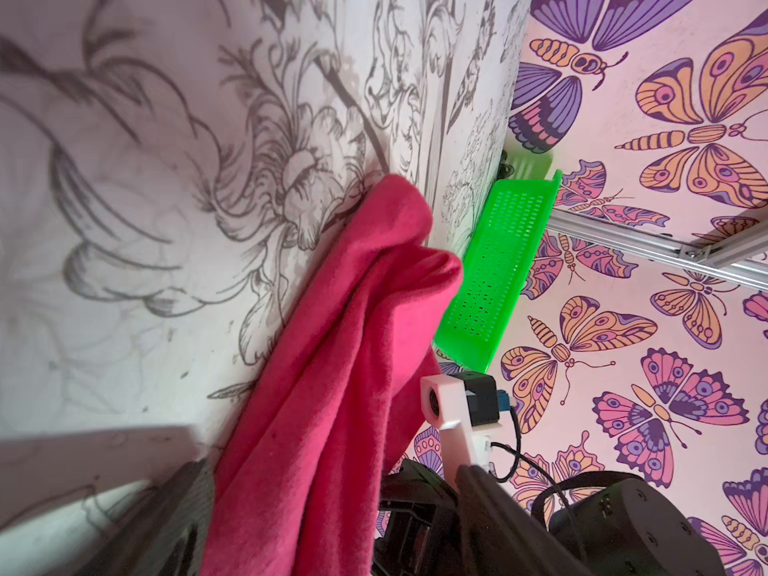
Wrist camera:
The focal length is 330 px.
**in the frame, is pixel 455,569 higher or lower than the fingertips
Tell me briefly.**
Pixel 455,569 is lower in the frame.

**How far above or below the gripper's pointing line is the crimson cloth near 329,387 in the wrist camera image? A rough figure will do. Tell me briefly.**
Should be 1 cm up.

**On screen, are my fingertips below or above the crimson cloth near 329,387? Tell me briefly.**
In the 2D image, the fingertips are below the crimson cloth near 329,387.

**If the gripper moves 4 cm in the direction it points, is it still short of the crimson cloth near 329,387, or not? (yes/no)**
No.

